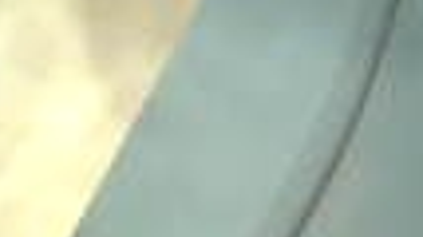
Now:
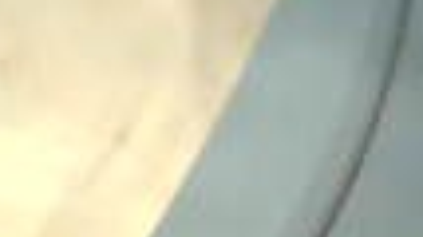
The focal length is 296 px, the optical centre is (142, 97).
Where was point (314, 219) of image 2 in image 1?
[289, 214]
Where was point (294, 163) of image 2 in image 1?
[271, 157]
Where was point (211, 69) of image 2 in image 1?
[118, 71]
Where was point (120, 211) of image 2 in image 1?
[40, 192]
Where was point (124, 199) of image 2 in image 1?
[42, 183]
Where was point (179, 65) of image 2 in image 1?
[77, 71]
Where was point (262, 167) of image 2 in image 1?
[241, 160]
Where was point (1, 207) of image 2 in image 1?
out of view
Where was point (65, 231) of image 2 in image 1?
out of view
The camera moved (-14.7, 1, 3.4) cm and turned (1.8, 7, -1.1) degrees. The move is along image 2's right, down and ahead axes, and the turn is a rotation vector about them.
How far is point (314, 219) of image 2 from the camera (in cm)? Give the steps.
Same point in image 1: (289, 214)
Lens distortion: too large to triangulate
Depth ≈ 60.3 cm
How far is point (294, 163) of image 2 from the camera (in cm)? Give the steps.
Same point in image 1: (271, 157)
Lens distortion: too large to triangulate
Depth ≈ 67.2 cm
